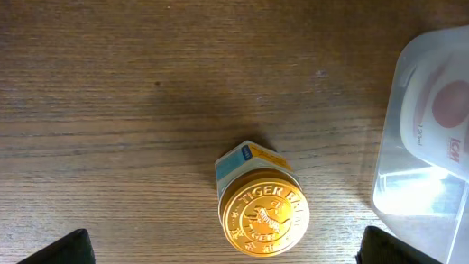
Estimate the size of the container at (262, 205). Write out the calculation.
Real size ~ 5.8 cm
Opposite edges: (237, 146), (280, 253)
Size in the image = sqrt((280 - 237)**2 + (253 - 146)**2) = 115 px
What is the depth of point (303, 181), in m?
0.179
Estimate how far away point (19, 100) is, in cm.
15.4
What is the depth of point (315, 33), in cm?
15.6
